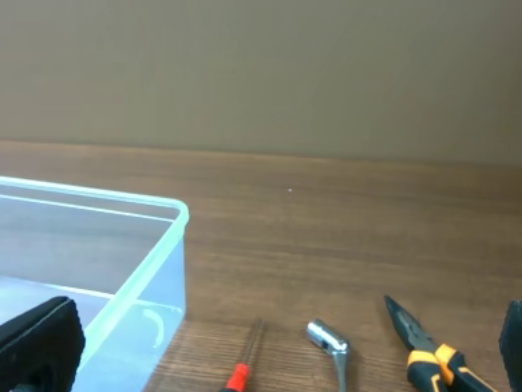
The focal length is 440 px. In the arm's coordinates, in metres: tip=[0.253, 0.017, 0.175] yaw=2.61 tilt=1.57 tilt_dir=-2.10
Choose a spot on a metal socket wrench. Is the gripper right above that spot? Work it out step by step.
Metal socket wrench: pixel (321, 335)
Spot straight below the gripper: below the picture
Gap right in the picture ≈ 0.023 m
Gap up in the picture ≈ 0.166 m
Picture right, in the arm's axes = (cos(yaw), sin(yaw)) = (cos(2.61), sin(2.61)) = (-0.862, 0.507)
Picture up, in the arm's axes = (-sin(yaw), cos(yaw)) = (-0.507, -0.862)
Move = gap right × picture right + gap up × picture up = 0.023 × (-0.862, 0.507) + 0.166 × (-0.507, -0.862) = (-0.104, -0.131) m
New position = tip + move = (0.253, 0.017) + (-0.104, -0.131) = (0.149, -0.114) m
Distance to move = √((-0.104)² + (-0.131)²) = 0.167 m
Lined up (within 0.02 m)? 0.167 ≥ 0.02, so no
